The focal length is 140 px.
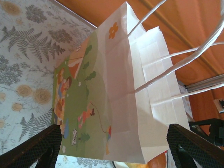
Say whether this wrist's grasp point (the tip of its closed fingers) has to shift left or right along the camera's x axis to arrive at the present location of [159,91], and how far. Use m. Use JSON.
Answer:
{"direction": "right", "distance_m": 0.074}

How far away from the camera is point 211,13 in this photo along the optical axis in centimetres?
49.5

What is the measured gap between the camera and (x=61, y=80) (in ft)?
1.058

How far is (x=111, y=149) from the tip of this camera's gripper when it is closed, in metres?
0.065

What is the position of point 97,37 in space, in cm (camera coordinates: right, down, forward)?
(-2.5, -7.6, 22.3)

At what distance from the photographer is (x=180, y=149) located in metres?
0.081

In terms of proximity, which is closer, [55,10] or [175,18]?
[55,10]

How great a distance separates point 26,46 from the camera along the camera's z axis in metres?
0.352

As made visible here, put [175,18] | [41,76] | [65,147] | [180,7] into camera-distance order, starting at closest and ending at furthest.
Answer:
[65,147]
[41,76]
[180,7]
[175,18]

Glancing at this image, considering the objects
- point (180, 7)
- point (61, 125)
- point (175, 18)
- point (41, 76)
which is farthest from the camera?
point (175, 18)

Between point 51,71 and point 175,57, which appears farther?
point 175,57

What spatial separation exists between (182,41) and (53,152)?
2.240ft

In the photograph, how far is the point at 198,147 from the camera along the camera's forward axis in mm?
62

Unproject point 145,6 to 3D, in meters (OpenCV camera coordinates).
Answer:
(0.119, -0.281, 0.491)

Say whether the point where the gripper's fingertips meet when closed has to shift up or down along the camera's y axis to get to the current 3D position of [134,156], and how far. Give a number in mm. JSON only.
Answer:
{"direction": "down", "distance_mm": 34}

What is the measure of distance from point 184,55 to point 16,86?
28.34 inches

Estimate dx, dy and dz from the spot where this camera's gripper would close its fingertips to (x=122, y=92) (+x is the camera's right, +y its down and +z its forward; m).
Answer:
(0.010, -0.023, 0.055)

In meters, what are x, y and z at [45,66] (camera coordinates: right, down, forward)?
(-0.179, -0.047, 0.366)

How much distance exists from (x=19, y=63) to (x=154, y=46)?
0.312 metres

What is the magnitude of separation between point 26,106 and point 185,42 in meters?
0.664

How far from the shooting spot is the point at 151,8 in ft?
1.635

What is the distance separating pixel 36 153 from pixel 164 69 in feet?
0.714

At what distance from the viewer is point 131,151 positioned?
12.7cm

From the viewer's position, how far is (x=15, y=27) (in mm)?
350

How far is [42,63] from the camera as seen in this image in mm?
363

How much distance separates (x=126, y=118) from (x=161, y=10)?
1.656 feet

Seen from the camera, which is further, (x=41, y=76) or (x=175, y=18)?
(x=175, y=18)
